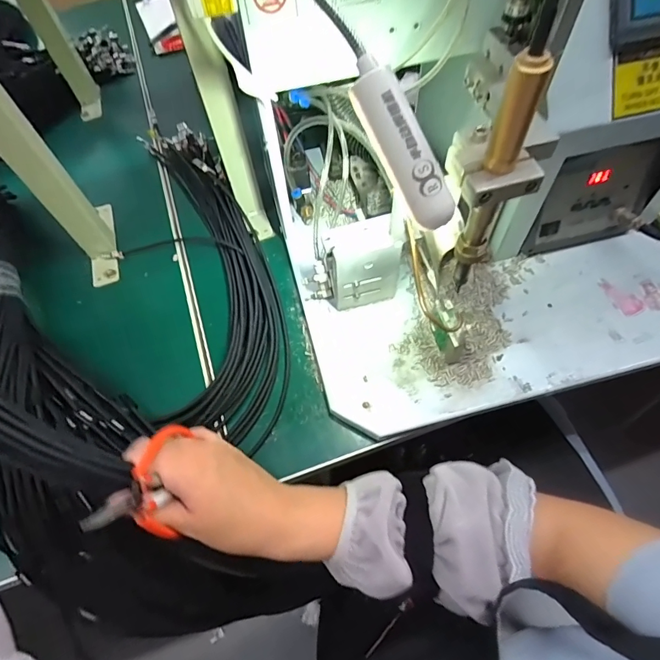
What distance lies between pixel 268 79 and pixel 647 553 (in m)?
0.392

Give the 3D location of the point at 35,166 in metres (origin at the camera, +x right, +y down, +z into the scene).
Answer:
(-0.275, -0.153, 0.398)

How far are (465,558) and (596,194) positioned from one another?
363 millimetres

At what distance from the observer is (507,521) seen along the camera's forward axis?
10.94 inches

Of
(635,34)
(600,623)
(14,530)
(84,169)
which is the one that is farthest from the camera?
(84,169)

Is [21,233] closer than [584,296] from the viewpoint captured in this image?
No

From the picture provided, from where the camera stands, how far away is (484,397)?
379mm

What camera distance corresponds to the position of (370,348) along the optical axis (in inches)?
16.26

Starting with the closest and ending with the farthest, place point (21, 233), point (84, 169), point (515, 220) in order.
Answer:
1. point (515, 220)
2. point (21, 233)
3. point (84, 169)

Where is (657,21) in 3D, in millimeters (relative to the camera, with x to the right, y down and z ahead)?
(231, -217, 299)

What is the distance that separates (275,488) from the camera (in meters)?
0.302

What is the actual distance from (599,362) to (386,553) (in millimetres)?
266

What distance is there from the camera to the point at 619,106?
12.82 inches

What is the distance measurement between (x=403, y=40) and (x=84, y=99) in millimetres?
543

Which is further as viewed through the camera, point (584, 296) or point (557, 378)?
point (584, 296)

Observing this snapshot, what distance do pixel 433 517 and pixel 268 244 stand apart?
0.340 meters

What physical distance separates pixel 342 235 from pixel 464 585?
270 mm

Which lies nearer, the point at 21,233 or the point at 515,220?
the point at 515,220

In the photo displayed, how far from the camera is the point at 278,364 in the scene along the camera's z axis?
421 millimetres

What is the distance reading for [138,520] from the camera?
0.842 ft

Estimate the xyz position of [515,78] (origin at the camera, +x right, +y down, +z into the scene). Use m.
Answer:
(0.085, -0.115, 0.195)

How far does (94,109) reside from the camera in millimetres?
643

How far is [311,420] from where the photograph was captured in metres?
0.390
